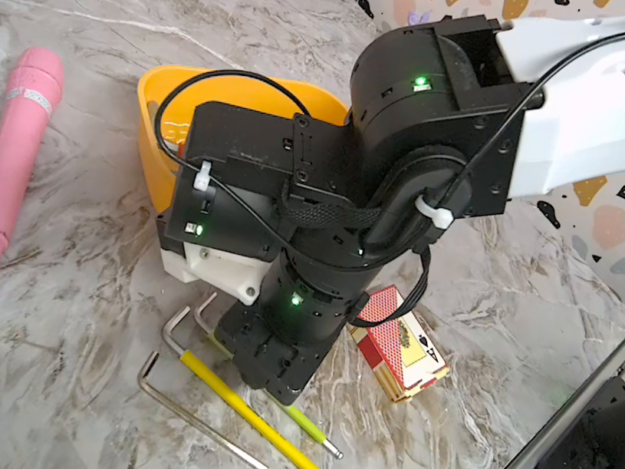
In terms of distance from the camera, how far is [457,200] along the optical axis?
211 millimetres

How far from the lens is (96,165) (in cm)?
46.5

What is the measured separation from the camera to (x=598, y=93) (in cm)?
20.2

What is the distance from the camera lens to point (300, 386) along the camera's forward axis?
321mm

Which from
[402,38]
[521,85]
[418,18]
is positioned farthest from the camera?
[418,18]

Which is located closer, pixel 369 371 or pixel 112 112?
pixel 369 371

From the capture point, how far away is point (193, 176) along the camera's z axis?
23.1cm

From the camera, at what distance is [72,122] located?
48.0 cm

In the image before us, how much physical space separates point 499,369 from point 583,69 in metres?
0.409

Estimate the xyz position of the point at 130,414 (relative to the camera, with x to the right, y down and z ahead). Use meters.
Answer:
(-0.129, 0.118, 0.362)

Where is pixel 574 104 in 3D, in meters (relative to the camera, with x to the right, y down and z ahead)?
(0.101, -0.047, 0.202)

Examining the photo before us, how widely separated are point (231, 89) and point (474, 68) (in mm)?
368

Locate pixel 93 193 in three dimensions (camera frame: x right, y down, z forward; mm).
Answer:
(-195, -34, 446)

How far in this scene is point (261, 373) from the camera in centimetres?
32.0

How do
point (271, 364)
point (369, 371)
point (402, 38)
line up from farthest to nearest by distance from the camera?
point (369, 371) > point (271, 364) > point (402, 38)

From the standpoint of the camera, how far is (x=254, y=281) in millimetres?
332

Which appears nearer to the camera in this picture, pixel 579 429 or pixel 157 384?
pixel 157 384

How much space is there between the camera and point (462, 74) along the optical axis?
0.215 m

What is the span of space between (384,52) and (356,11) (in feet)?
2.394

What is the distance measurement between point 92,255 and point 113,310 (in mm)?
50

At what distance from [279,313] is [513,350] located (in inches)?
14.42

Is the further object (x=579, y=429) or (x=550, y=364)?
(x=550, y=364)

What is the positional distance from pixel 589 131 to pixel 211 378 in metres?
0.301
